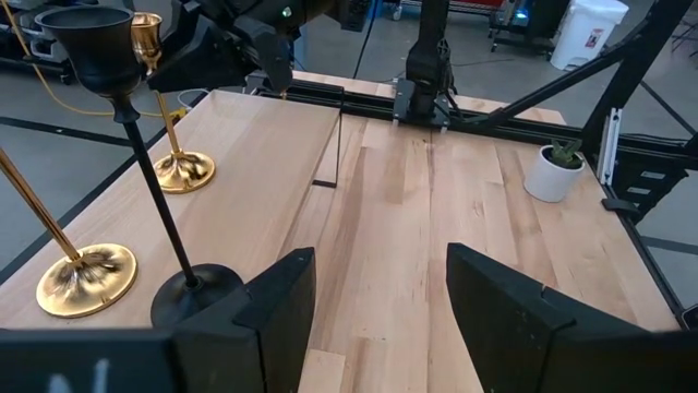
- Give the depth of pixel [327, 245] relative to the camera.
A: 0.94 m
B: 0.16 m
C: 0.29 m
D: 0.52 m
- D
- Report the depth value at pixel [347, 271].
A: 0.49 m
B: 0.22 m
C: 0.10 m
- A
- Where along the depth axis is pixel [326, 59], counting from the camera?
A: 5.20 m
B: 1.70 m
C: 2.98 m
- C
- Where along the depth axis is pixel [515, 85], counting from the camera?
A: 3.01 m
B: 5.45 m
- A
- Given 0.2 m, is pixel [486, 317] nearer the camera than that?
A: Yes
B: No
- A
- depth of pixel [36, 98]
A: 4.61 m
B: 2.27 m
C: 9.38 m
D: 1.12 m
- B
- So how far is pixel [327, 245] from pixel [36, 98]?
A: 4.66 m
B: 2.76 m
C: 1.64 m
- B
